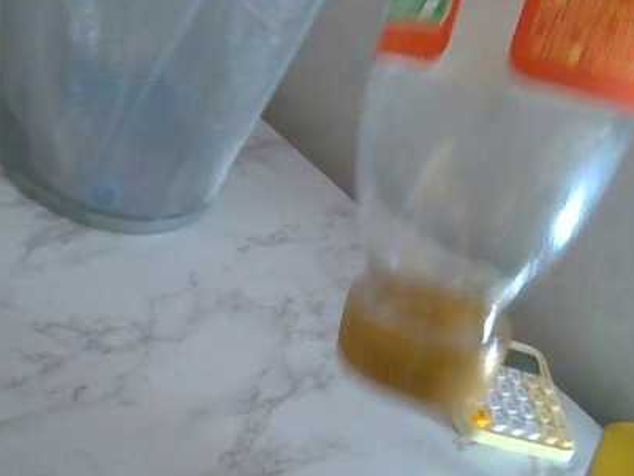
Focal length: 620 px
Query: Guess how far the orange label at pixel [587, 22] is from the lens. Report lengths in millimetres.
Result: 112
Query: Which one is closer to the lens, the spot at pixel [568, 37] or the spot at pixel [298, 247], in this image?
Result: spot at pixel [568, 37]
Query: How much further away from here is the spot at pixel [177, 3] than the spot at pixel [426, 152]? Report lengths in millimetres.
Result: 265
Query: The spot at pixel [377, 473] is it farther from camera than the spot at pixel [373, 268]? (Y/N)
Result: Y
Query: I want to know how far the spot at pixel [54, 8] is from the camera. Report lengths in millimetres.
Result: 404
